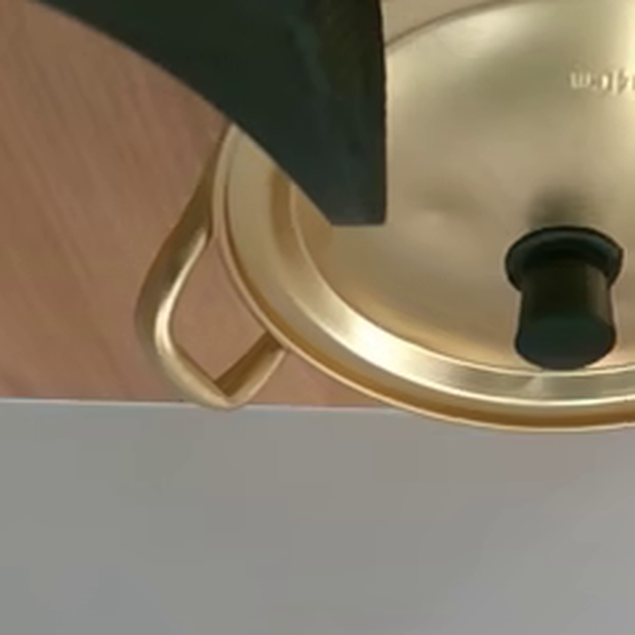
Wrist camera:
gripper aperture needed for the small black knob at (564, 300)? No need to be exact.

Something like 21 millimeters.

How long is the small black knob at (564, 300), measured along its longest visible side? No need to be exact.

around 32 millimeters

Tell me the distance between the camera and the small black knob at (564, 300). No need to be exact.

About 226 millimeters.

